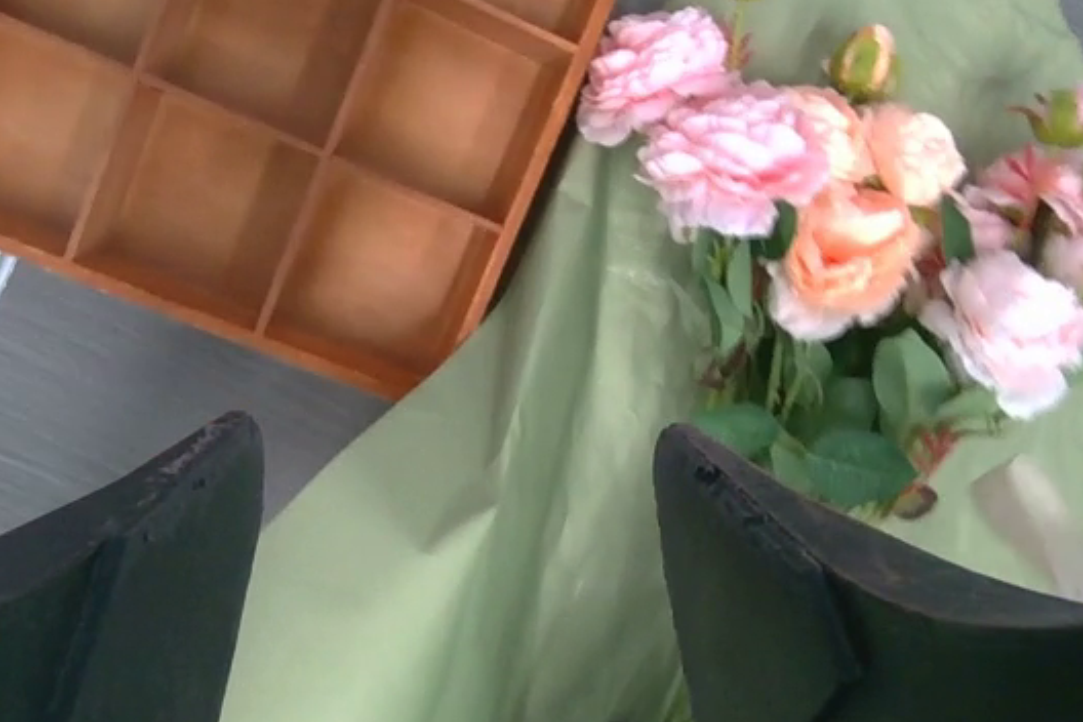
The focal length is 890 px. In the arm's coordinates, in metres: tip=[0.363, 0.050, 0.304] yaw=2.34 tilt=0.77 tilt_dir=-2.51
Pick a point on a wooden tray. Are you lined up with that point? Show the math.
Wooden tray: at (224, 107)
Spot straight below the gripper: (386, 299)
Error right in the image ≈ -0.074 m
Error up in the image ≈ 0.089 m
Image right, in the arm's axes = (cos(yaw), sin(yaw)) = (cos(2.34), sin(2.34)) = (-0.696, 0.718)
Image up, in the arm's axes = (-sin(yaw), cos(yaw)) = (-0.718, -0.696)
Move = error right × image right + error up × image up = -0.074 × (-0.696, 0.718) + 0.089 × (-0.718, -0.696) = (-0.012, -0.115) m
Goal = tip + move = (0.363, 0.050) + (-0.012, -0.115) = (0.351, -0.065) m
Distance to move = √((-0.012)² + (-0.115)²) = 0.116 m
Lined up (within 0.02 m)? 0.116 ≥ 0.02, so no
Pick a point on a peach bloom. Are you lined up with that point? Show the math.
Peach bloom: at (913, 152)
Spot straight below the gripper: (386, 299)
Error right in the image ≈ 0.226 m
Error up in the image ≈ 0.067 m
Image right, in the arm's axes = (cos(yaw), sin(yaw)) = (cos(2.34), sin(2.34)) = (-0.696, 0.718)
Image up, in the arm's axes = (-sin(yaw), cos(yaw)) = (-0.718, -0.696)
Move = error right × image right + error up × image up = 0.226 × (-0.696, 0.718) + 0.067 × (-0.718, -0.696) = (-0.205, 0.116) m
Goal = tip + move = (0.363, 0.050) + (-0.205, 0.116) = (0.158, 0.166) m
Distance to move = √((-0.205)² + 0.116²) = 0.236 m
Lined up (within 0.02 m)? 0.236 ≥ 0.02, so no
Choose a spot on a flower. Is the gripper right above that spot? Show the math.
Flower: at (1010, 316)
Spot straight below the gripper: (386, 299)
Error right in the image ≈ 0.251 m
Error up in the image ≈ -0.002 m
Image right, in the arm's axes = (cos(yaw), sin(yaw)) = (cos(2.34), sin(2.34)) = (-0.696, 0.718)
Image up, in the arm's axes = (-sin(yaw), cos(yaw)) = (-0.718, -0.696)
Move = error right × image right + error up × image up = 0.251 × (-0.696, 0.718) + (-0.002) × (-0.718, -0.696) = (-0.173, 0.182) m
Goal = tip + move = (0.363, 0.050) + (-0.173, 0.182) = (0.190, 0.232) m
Distance to move = √((-0.173)² + 0.182²) = 0.251 m
Lined up (within 0.02 m)? 0.251 ≥ 0.02, so no
